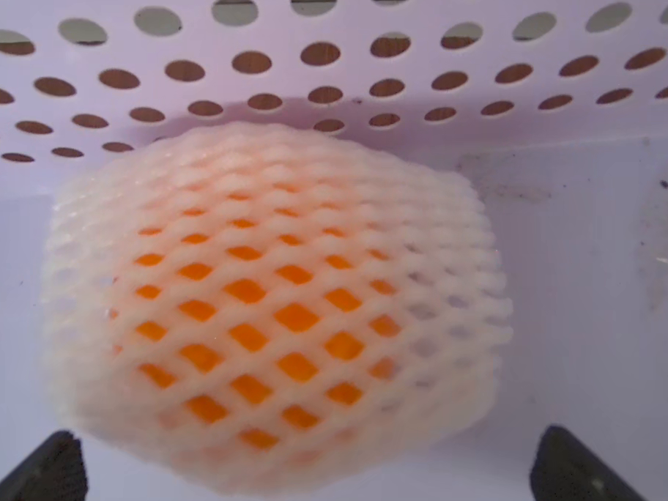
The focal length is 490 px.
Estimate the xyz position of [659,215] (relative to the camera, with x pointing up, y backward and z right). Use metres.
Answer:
(0.010, -0.137, 0.087)

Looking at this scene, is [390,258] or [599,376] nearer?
[390,258]

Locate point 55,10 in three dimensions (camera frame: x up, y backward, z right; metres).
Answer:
(0.045, -0.092, -0.056)

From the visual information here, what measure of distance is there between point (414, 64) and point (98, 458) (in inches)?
4.92

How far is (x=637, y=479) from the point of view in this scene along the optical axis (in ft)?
0.427

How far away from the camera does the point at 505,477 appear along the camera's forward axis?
0.432ft

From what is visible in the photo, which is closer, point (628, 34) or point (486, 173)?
point (628, 34)

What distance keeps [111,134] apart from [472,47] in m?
0.093

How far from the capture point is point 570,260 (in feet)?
0.451

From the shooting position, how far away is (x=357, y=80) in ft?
0.375

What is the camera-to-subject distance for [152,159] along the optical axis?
11.5 cm

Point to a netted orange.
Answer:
[271,311]

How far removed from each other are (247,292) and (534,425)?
3.21 inches

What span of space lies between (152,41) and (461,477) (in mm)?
121

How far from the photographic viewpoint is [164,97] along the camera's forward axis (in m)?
0.115

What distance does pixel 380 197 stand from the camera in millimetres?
111

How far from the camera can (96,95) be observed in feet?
0.369
